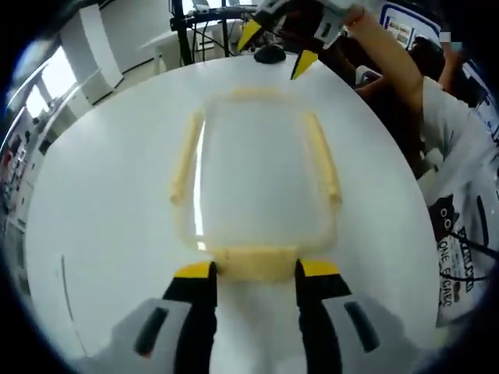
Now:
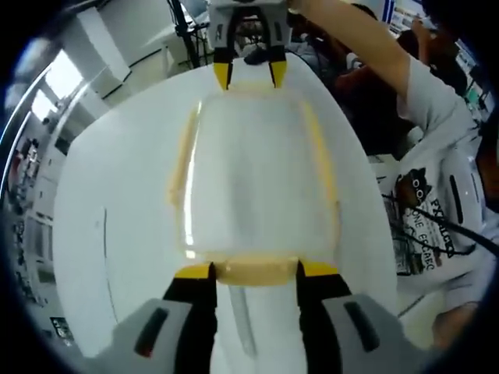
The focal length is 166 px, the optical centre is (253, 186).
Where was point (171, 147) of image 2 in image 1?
[139, 173]
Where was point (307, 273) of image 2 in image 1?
on the gripper
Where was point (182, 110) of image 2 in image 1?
[162, 113]
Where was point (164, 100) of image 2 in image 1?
[142, 100]
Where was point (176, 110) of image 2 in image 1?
[155, 113]
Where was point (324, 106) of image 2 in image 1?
[369, 123]
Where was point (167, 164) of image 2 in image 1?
[130, 203]
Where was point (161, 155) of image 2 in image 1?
[123, 185]
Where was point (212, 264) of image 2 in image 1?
on the gripper
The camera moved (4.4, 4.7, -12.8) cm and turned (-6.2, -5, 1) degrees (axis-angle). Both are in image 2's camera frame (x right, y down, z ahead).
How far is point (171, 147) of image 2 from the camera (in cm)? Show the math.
Match in image 1: (139, 173)
Lens distortion: too large to triangulate
Depth ≈ 29.6 cm
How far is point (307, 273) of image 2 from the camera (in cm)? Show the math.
Match in image 1: it moves with the camera, so can't triangulate
Depth ≈ 8.4 cm
